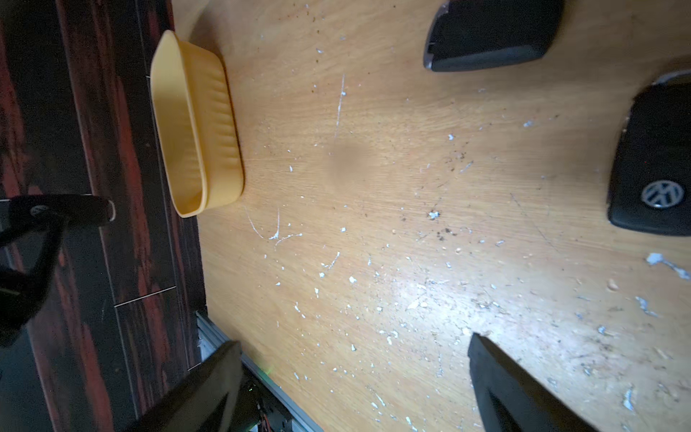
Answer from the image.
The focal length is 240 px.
(1) what is distance of pixel (131, 49) to the camera
Use millimetres. No need to be exact. Return JSON.
Solution: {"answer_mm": 493}
(2) From the camera, how far is pixel (370, 210) (millimetres)? No need to be exact. Return JSON.
Solution: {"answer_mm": 238}
(3) Distance of the bench at (373, 224) relative to pixel (131, 49) (millimetres)? No need to be exact. Return JSON.
Solution: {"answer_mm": 626}
